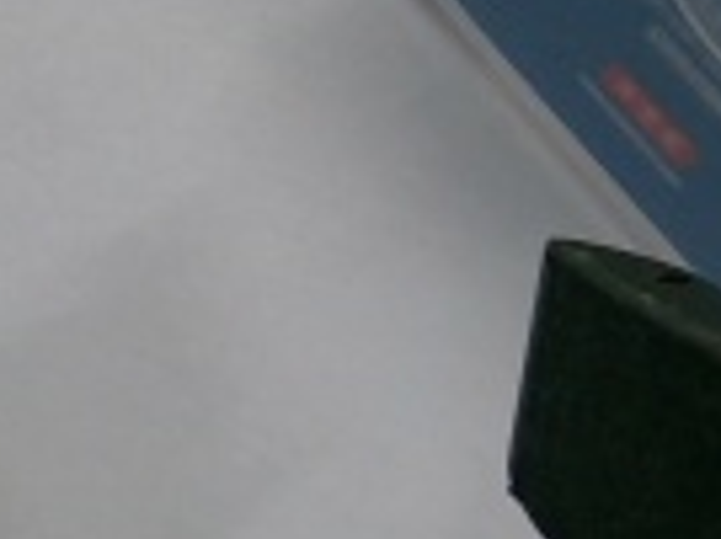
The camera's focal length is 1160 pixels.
Q: Which sits further from the lens, the spot at pixel column 98, row 530 or the spot at pixel column 643, row 109?
A: spot at pixel column 643, row 109
Q: Which sits further from the lens, the spot at pixel column 413, row 450 or the spot at pixel column 323, row 45?
A: spot at pixel column 323, row 45
Q: Which sits further from the lens, the spot at pixel column 531, row 216 or the spot at pixel column 413, row 386?
A: spot at pixel column 531, row 216
Q: From where this photo was taken, how far away is the spot at pixel column 456, row 285? Give it in centimeters. Round it.
A: 19
Q: Judging from the image, how far is the spot at pixel column 98, row 530 from the spot at pixel column 643, row 109? Give it in centimeters. Round it.
A: 11
